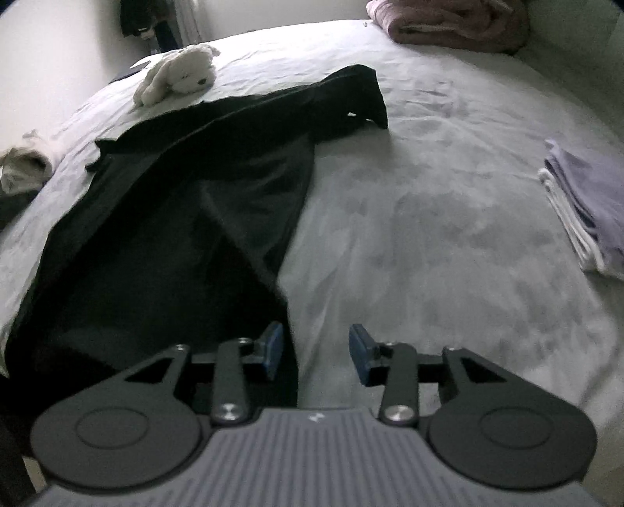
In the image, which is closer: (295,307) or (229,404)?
(229,404)

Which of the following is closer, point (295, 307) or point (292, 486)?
point (292, 486)

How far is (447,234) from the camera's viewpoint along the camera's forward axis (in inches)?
9.27

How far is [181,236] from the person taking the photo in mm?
270

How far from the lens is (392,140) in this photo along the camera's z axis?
333 mm

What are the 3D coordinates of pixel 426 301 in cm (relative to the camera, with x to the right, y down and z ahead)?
(8.1, 3.1, 20.1)

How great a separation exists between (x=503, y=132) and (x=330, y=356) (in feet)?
1.30

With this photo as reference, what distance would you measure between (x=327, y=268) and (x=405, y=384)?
0.16 metres

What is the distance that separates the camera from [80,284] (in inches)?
9.71

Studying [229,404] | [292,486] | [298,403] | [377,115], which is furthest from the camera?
[377,115]

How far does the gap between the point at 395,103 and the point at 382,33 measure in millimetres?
740

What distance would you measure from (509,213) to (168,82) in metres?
0.76

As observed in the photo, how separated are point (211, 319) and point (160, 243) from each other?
0.12 m

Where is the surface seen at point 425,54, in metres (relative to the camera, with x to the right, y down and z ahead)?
(0.295, -0.549, 0.600)

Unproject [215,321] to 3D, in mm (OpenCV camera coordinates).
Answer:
(-76, 48, 210)

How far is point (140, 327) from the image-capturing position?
212 millimetres

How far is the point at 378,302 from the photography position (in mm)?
207

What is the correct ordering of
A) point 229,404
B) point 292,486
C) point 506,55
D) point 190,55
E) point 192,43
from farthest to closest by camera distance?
1. point 192,43
2. point 506,55
3. point 190,55
4. point 229,404
5. point 292,486

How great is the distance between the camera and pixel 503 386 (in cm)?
6.1

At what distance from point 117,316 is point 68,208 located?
309 millimetres

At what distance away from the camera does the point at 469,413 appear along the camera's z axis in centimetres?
5.3

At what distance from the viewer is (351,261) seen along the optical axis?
0.758ft
